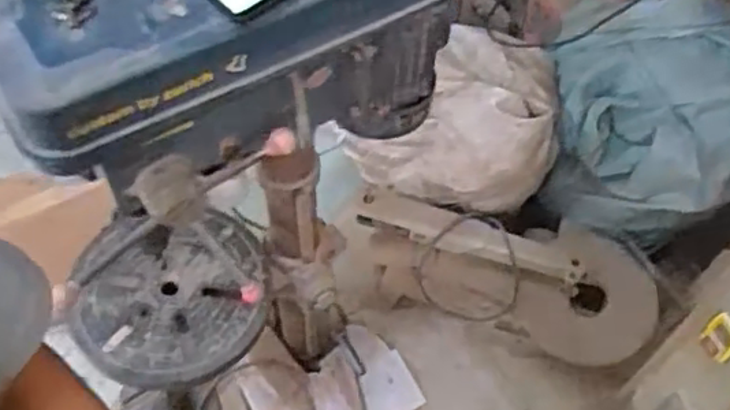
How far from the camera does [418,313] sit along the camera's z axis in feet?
5.231

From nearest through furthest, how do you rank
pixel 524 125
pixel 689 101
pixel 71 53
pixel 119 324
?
pixel 71 53
pixel 119 324
pixel 524 125
pixel 689 101

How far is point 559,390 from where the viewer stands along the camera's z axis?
1.495 m

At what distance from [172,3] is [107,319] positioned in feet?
1.683

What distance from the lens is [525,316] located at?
1509mm

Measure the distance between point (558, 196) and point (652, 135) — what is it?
22.6 centimetres

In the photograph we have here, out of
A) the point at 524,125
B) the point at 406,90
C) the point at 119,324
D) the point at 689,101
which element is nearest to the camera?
the point at 406,90

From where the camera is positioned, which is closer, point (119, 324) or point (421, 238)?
point (119, 324)

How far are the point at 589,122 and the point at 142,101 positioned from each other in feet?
3.144

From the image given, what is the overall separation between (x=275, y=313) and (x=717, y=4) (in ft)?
3.076

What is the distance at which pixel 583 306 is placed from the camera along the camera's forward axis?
1.427 m

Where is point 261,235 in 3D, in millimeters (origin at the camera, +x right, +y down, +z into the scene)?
(-157, 47, 1183)

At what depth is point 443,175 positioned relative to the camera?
1.407 m

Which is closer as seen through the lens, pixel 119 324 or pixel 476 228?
pixel 119 324

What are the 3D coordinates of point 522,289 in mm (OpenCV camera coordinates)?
(302, 161, 1489)

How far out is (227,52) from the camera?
2.285 ft

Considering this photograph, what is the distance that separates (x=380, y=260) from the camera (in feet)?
4.812

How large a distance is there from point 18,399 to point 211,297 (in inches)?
25.95

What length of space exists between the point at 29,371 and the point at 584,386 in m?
1.224

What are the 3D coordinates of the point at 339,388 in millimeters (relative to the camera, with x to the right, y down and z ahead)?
(-46, 333, 1406)

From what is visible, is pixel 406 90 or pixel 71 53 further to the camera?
pixel 406 90

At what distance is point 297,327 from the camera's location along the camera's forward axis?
1357 millimetres

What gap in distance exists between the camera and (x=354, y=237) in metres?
1.430
